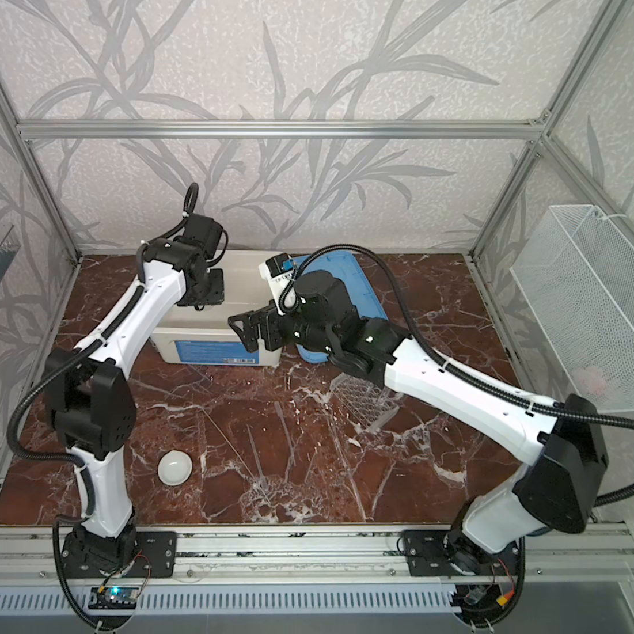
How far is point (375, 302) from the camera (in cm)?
111.7
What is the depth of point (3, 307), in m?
0.957
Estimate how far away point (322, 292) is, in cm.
55.8
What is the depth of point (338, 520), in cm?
79.4
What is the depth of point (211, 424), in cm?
91.3
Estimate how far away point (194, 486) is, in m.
0.830
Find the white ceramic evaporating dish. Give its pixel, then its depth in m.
(174, 467), 0.839 m
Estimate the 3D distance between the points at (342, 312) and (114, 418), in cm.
31.8
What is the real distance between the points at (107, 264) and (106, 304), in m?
0.155
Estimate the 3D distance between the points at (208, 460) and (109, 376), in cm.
46.4
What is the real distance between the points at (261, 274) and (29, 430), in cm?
62.9
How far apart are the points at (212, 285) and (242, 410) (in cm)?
30.5
